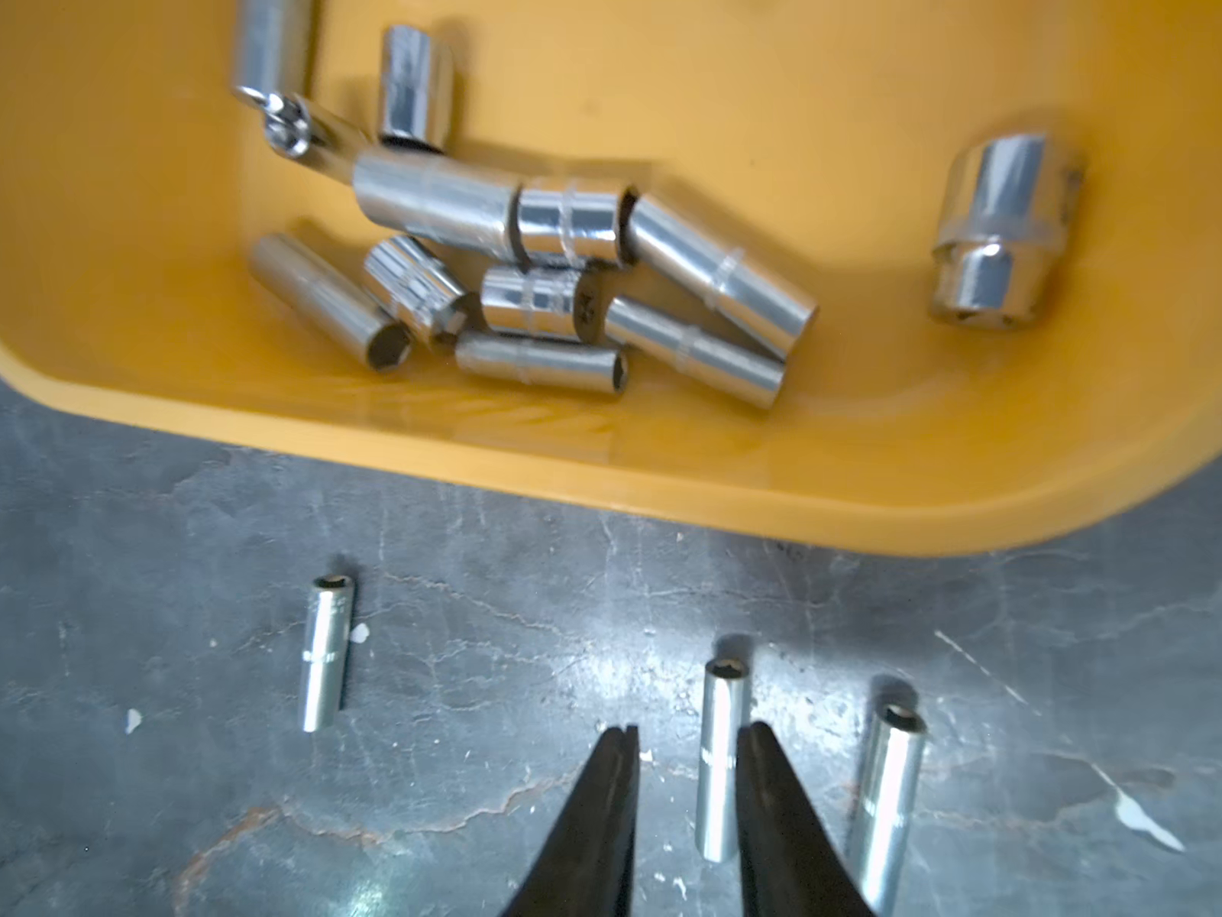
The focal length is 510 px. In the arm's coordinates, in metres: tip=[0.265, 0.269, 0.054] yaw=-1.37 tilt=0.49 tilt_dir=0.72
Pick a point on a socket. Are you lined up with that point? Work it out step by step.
Socket: at (720, 713)
Going straight down, the gripper lands at: (727, 659)
Offset right in the image ≈ 0.000 m
Offset up in the image ≈ -0.011 m
Image right, in the arm's axes = (cos(yaw), sin(yaw)) = (cos(-1.37), sin(-1.37)) = (0.199, -0.980)
Image up, in the arm's axes = (-sin(yaw), cos(yaw)) = (0.980, 0.199)
Move = offset right · image right + offset up · image up = 0.000 · (0.199, -0.980) + (-0.011) · (0.980, 0.199) = (-0.011, -0.002) m
Goal = tip + move = (0.265, 0.269) + (-0.011, -0.002) = (0.254, 0.267) m
Distance to move = √((-0.011)² + (-0.002)²) = 0.011 m
Lined up (within 0.02 m)? 0.011 < 0.02, so yes
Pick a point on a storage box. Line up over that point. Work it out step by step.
Storage box: at (680, 485)
Going straight down, the gripper lands at: (727, 659)
Offset right in the image ≈ 0.004 m
Offset up in the image ≈ 0.048 m
Image right, in the arm's axes = (cos(yaw), sin(yaw)) = (cos(-1.37), sin(-1.37)) = (0.199, -0.980)
Image up, in the arm's axes = (-sin(yaw), cos(yaw)) = (0.980, 0.199)
Move = offset right · image right + offset up · image up = 0.004 · (0.199, -0.980) + 0.048 · (0.980, 0.199) = (0.048, 0.006) m
Goal = tip + move = (0.265, 0.269) + (0.048, 0.006) = (0.313, 0.275) m
Distance to move = √(0.048² + 0.006²) = 0.048 m
Already lined up (within 0.02 m)? 0.048 ≥ 0.02, so no
